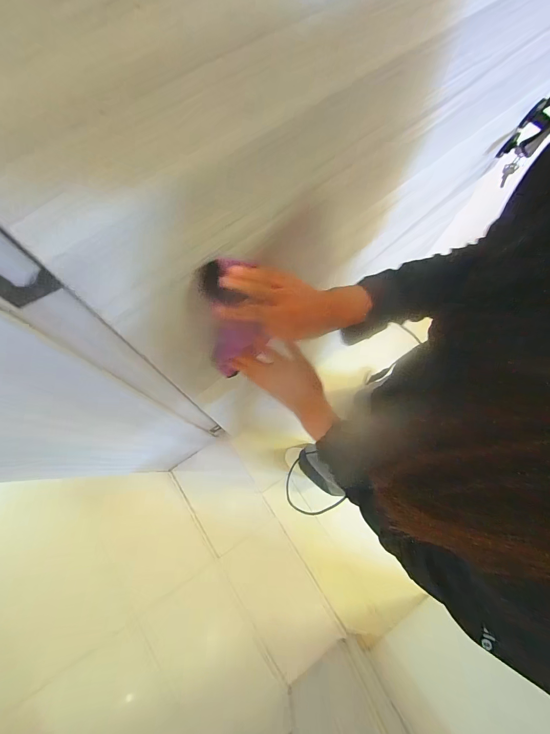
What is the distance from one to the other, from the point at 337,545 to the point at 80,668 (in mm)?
993

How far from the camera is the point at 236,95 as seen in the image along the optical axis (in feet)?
0.594

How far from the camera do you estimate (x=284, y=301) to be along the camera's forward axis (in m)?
0.353

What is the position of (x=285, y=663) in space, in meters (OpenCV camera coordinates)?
(0.037, 1.033, 1.104)

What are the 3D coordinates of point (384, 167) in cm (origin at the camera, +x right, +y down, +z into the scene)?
(13.4, -24.3, 38.5)

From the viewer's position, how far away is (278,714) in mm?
1006

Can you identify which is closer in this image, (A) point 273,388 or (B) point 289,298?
(B) point 289,298

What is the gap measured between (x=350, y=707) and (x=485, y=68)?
4.647 feet

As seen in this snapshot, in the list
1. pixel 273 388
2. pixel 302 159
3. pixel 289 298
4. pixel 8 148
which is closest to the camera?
pixel 8 148

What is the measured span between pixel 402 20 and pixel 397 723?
4.291ft

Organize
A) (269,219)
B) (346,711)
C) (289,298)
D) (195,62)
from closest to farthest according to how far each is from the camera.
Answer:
(195,62) < (269,219) < (289,298) < (346,711)

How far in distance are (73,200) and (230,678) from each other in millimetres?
1478

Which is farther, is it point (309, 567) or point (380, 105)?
point (309, 567)

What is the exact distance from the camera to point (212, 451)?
1296 millimetres

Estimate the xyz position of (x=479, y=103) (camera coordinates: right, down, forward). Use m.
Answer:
(0.274, -0.352, 0.424)

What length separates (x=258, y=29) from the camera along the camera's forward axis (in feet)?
0.531

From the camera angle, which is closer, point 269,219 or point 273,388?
point 269,219

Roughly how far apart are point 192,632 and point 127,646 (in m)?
0.219

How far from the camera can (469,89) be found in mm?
372

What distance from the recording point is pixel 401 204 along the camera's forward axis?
519 millimetres

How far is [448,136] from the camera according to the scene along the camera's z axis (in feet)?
1.420

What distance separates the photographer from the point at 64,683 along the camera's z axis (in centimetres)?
109.3

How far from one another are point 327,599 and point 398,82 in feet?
4.621
